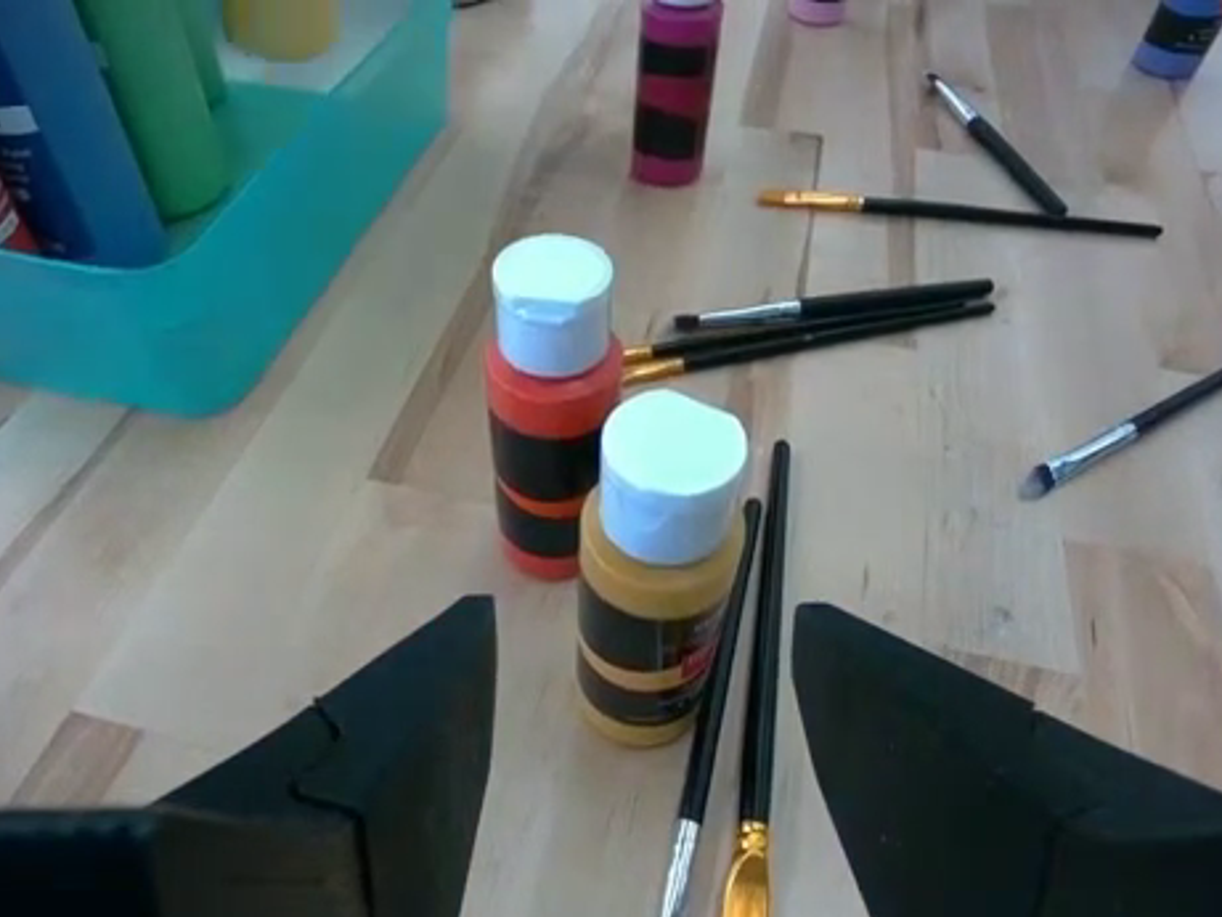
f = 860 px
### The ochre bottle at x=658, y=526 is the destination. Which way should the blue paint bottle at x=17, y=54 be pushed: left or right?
right

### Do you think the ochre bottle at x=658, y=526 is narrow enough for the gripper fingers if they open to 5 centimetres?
Yes.

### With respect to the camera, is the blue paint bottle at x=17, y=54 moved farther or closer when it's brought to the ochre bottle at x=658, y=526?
closer

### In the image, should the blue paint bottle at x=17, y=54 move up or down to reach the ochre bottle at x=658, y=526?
down

